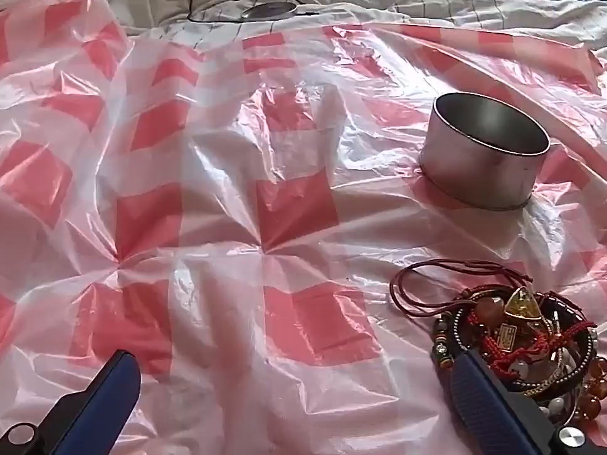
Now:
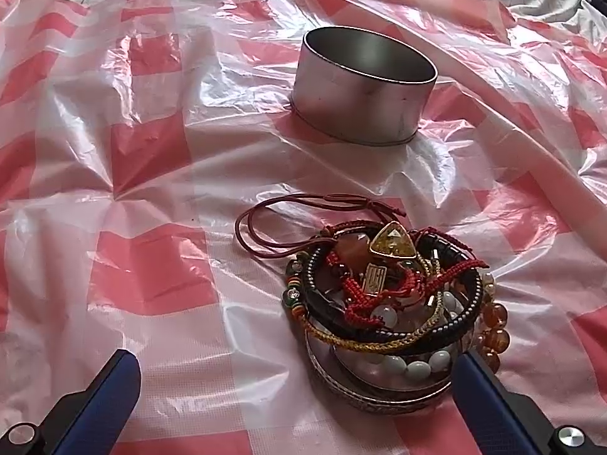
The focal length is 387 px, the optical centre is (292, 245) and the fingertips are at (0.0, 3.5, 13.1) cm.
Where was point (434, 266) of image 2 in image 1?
[555, 326]
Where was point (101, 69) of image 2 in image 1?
[239, 123]
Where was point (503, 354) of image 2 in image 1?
[603, 400]
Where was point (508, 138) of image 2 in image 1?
out of view
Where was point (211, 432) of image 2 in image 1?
out of view
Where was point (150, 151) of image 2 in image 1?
[297, 209]
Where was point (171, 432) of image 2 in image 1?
out of view
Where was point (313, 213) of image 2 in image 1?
[452, 276]
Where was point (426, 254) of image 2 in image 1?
[548, 316]
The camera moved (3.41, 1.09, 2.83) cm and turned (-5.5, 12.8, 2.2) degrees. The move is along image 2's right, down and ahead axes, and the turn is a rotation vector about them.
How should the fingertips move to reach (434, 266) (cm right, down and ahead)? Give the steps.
Same point in image 1: (555, 326)
Lens distortion: too large to triangulate
Depth ≈ 16.2 cm
Right of the camera ≈ 6.3 cm
Down from the camera ≈ 0.9 cm
Offset = (right, down, depth) - fingertips = (6.3, 0.9, 16.2) - (0.0, 3.5, 13.1) = (6.3, -2.6, 3.1) cm
Between the fingers? no
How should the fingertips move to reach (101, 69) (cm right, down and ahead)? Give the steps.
Same point in image 1: (239, 123)
Lens distortion: too large to triangulate
Depth ≈ 25.5 cm
Right of the camera ≈ -15.0 cm
Down from the camera ≈ -13.9 cm
Offset = (right, down, depth) - fingertips = (-15.0, -13.9, 25.5) - (0.0, 3.5, 13.1) = (-15.0, -17.4, 12.4) cm
Between the fingers? no
